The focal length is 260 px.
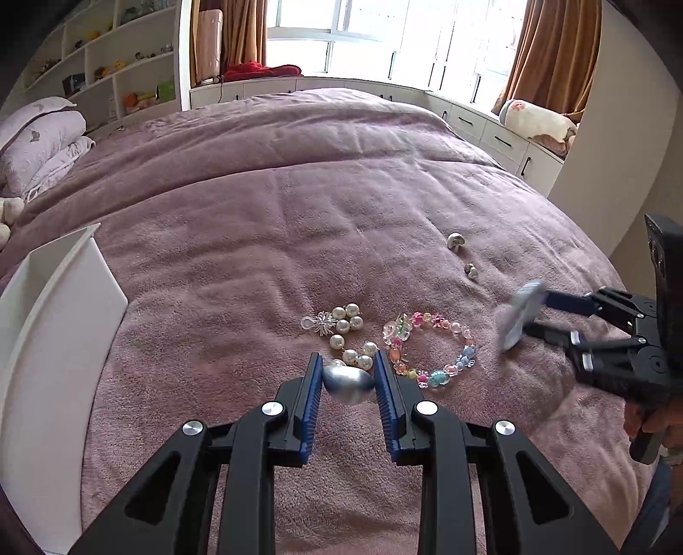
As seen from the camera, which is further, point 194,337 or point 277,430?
point 194,337

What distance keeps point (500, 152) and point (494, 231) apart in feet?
4.633

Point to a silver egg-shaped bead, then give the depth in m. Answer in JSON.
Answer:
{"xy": [347, 385], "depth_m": 0.105}

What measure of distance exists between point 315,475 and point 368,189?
0.352m

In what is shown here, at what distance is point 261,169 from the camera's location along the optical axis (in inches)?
15.20

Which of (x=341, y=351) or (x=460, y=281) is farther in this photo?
(x=460, y=281)

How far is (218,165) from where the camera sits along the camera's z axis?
374 mm

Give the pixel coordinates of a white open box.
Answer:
(56, 308)

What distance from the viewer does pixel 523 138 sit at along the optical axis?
1035mm

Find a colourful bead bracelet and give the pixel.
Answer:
(431,346)

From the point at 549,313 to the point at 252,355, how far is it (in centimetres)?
31.5

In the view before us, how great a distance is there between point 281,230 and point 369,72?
260.4cm

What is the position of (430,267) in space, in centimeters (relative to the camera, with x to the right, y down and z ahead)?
(9.1, -2.7, 26.4)

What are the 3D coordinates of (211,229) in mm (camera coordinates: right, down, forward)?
(-156, -77, 276)

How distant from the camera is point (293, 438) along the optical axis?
0.219ft

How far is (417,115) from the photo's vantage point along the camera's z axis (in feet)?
2.043

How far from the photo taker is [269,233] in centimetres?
28.0

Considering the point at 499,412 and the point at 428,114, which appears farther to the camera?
the point at 428,114

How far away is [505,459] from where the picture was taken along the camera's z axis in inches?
1.87

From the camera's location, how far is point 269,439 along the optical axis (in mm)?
65
